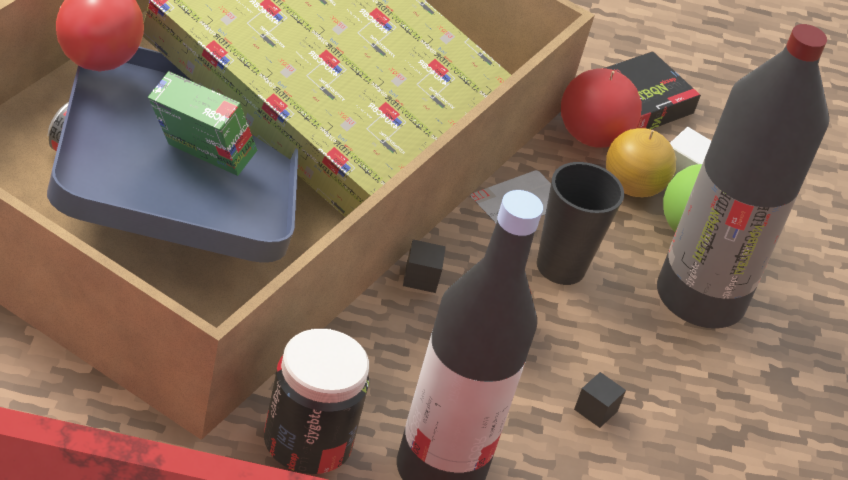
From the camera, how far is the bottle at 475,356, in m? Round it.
1.4 m.

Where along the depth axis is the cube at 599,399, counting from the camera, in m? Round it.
1.6 m.

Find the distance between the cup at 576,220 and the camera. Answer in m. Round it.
1.7 m.

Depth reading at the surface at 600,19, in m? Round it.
2.1 m.

